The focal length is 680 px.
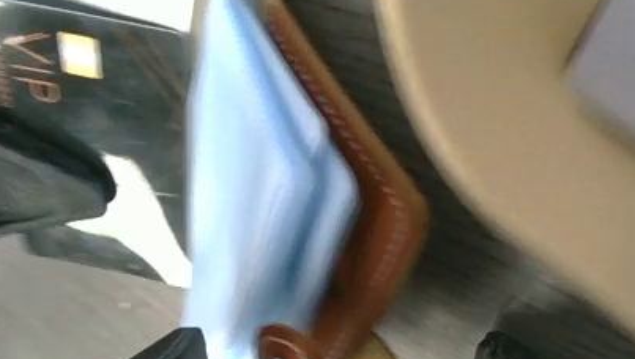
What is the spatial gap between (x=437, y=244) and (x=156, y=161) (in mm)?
84

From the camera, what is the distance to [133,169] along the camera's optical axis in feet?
0.628

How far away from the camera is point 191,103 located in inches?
6.60

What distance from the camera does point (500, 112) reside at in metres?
0.096

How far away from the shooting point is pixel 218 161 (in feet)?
0.485

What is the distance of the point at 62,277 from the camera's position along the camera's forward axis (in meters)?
0.290

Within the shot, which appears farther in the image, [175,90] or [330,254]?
[175,90]

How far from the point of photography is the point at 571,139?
0.099 meters

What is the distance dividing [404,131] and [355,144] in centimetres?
2.5

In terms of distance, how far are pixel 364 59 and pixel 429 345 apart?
0.067m

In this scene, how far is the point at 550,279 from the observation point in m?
0.129

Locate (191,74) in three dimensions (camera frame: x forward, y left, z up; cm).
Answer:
(16.5, 2.9, 2.4)

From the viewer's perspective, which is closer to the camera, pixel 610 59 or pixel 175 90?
pixel 610 59

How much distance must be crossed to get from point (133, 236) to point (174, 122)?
4.5cm

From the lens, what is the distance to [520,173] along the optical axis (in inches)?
3.71

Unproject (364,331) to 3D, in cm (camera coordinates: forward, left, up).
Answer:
(12.9, -0.9, -2.9)

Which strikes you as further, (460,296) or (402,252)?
(460,296)

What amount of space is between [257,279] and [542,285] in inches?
2.20

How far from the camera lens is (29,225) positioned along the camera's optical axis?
0.641ft

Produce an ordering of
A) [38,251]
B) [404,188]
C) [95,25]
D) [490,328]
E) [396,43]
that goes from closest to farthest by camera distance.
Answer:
1. [396,43]
2. [404,188]
3. [490,328]
4. [95,25]
5. [38,251]

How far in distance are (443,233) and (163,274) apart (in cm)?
10.3

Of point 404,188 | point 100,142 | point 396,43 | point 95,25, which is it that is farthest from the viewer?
point 100,142

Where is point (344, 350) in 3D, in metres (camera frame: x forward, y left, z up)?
(0.129, -0.005, -0.033)
